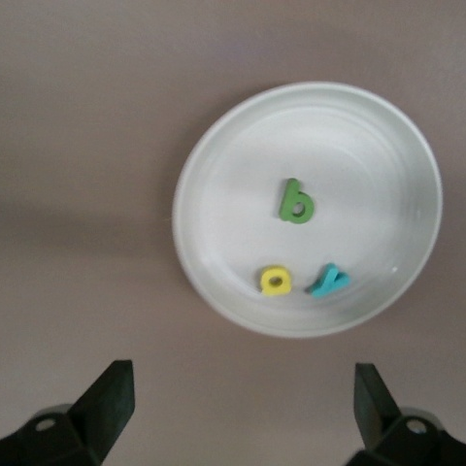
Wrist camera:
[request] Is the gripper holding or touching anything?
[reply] No, the gripper is open and isn't holding or touching anything.
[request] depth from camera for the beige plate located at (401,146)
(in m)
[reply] about 0.270 meters
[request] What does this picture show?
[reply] A round white plate holding a green letter b, a yellow letter a and a blue letter y sits on a plain surface, with two black gripper fingers at the bottom edge.
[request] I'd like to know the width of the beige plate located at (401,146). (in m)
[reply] about 0.198 meters
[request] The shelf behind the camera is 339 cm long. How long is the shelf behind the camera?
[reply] 339 cm
